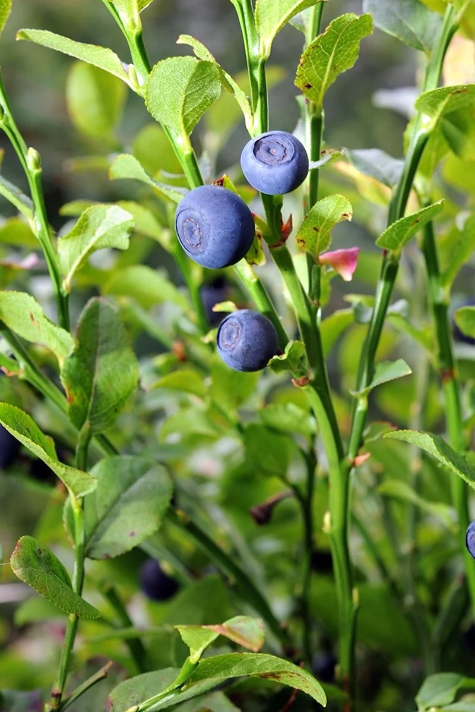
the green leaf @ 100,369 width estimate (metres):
0.009
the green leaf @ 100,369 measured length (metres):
0.016
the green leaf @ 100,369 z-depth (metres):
0.136
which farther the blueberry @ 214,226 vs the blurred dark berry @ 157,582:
blurred dark berry
